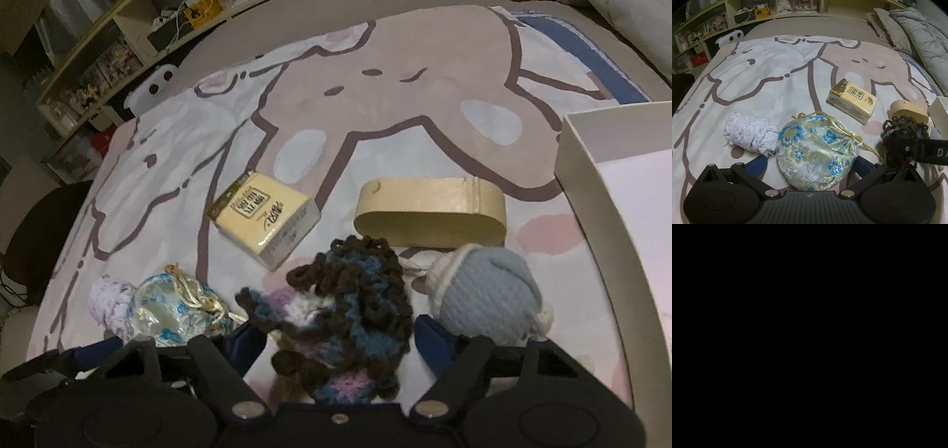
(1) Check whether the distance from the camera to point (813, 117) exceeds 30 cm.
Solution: No
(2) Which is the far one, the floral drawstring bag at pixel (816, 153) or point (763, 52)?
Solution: I think point (763, 52).
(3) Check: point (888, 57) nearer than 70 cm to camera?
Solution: Yes
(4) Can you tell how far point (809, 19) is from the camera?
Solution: Around 59.9 cm.
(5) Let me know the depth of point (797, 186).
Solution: Somewhere near 11.8 cm.
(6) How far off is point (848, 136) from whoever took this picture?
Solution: Maybe 14.2 cm.
